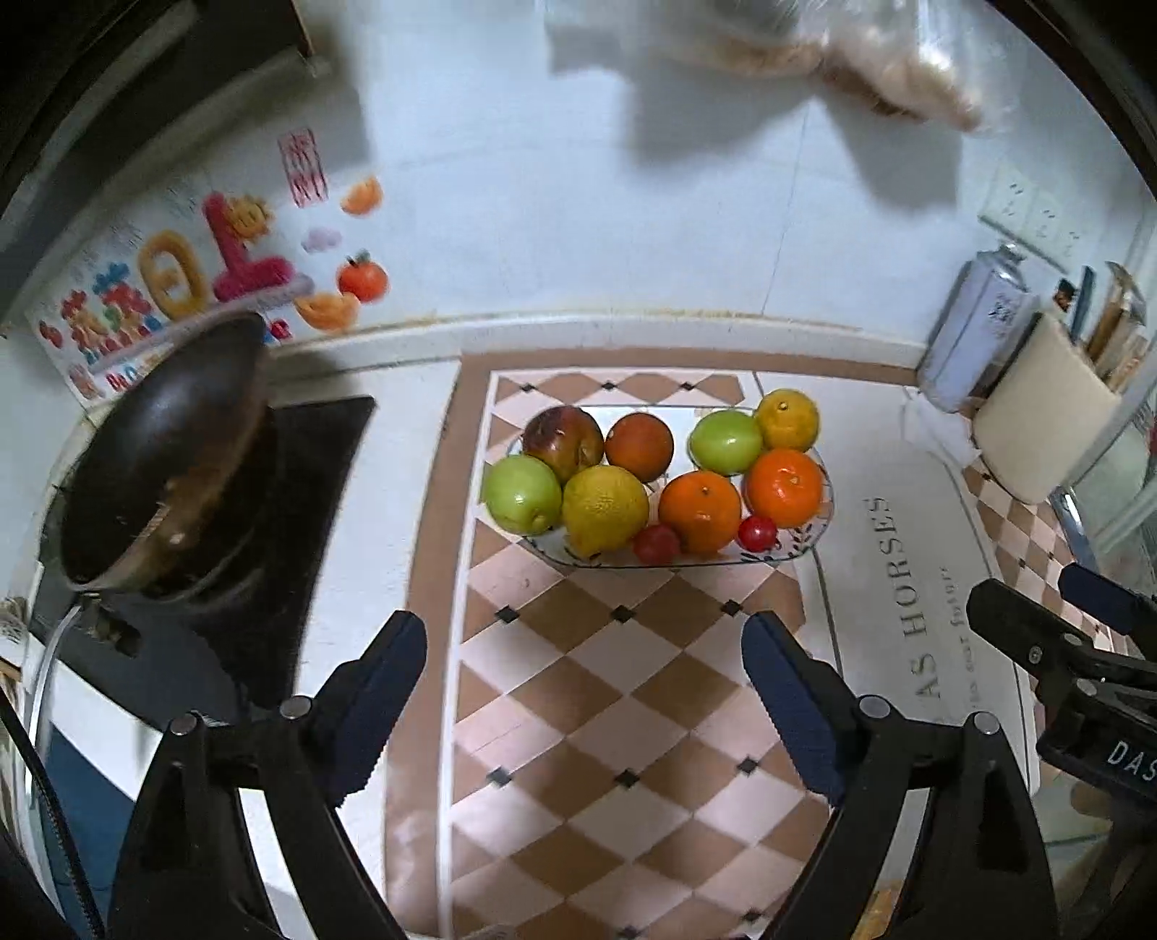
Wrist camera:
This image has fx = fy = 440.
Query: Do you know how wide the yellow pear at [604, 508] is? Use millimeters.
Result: 61 millimeters.
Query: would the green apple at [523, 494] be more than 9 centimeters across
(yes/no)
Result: No.
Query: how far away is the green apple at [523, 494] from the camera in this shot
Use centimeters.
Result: 28.2 centimeters.
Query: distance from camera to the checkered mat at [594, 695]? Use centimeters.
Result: 27.7 centimeters.
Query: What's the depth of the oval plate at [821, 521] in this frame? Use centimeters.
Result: 31.8 centimeters.
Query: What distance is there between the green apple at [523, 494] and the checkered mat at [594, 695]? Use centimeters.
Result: 14.3 centimeters.
